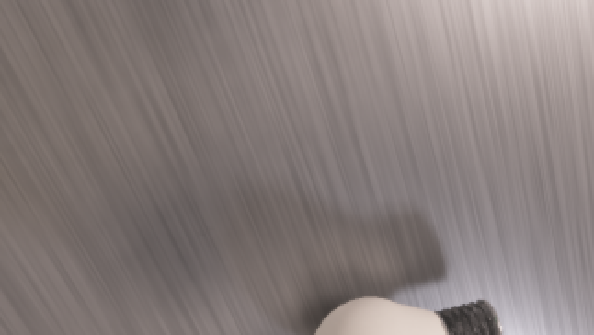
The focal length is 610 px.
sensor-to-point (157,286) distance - 16.5 cm
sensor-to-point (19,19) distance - 14.1 cm
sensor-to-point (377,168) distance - 16.6 cm
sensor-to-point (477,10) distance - 15.7 cm
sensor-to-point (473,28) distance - 15.8 cm
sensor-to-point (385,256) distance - 17.5 cm
